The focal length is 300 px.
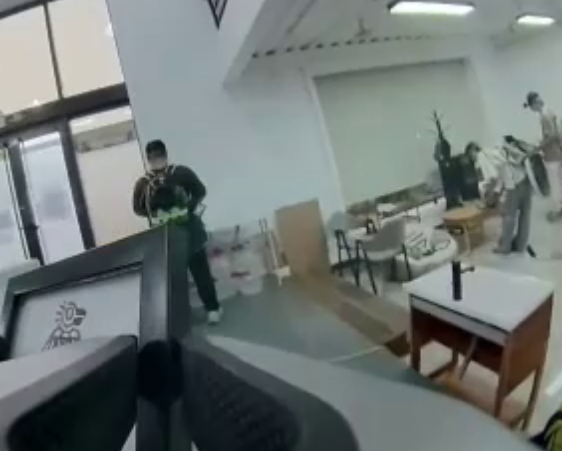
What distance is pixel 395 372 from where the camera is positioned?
1661 millimetres

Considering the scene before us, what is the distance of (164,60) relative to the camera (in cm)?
319.0

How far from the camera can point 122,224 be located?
3.426 metres

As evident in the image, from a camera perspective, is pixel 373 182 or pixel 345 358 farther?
pixel 373 182

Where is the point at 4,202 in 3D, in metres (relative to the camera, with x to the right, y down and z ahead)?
(-3.466, -0.204, 2.770)

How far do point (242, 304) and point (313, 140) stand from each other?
2269 millimetres

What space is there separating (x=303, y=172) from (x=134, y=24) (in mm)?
2912

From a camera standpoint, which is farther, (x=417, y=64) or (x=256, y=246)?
(x=417, y=64)

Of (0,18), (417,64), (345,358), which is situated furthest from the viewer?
(417,64)

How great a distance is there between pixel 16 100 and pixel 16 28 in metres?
1.158

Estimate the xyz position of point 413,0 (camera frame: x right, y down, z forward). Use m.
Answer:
(1.311, -1.841, 2.340)

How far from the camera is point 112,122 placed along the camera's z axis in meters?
3.249

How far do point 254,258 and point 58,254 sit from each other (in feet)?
8.100

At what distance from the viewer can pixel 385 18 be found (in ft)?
11.010

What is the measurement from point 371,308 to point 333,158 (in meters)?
2.088

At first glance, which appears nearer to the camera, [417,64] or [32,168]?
[32,168]

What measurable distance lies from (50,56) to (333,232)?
177.08 inches

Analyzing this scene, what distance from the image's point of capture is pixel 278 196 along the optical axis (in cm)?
385.6

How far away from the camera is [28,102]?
2.747 m

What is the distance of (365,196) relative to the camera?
177.13 inches

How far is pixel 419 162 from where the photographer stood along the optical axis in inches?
190.56

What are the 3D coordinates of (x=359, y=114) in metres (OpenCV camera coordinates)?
(1.185, -1.526, 4.364)

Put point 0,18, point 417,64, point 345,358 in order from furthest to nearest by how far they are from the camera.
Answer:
point 417,64 → point 0,18 → point 345,358
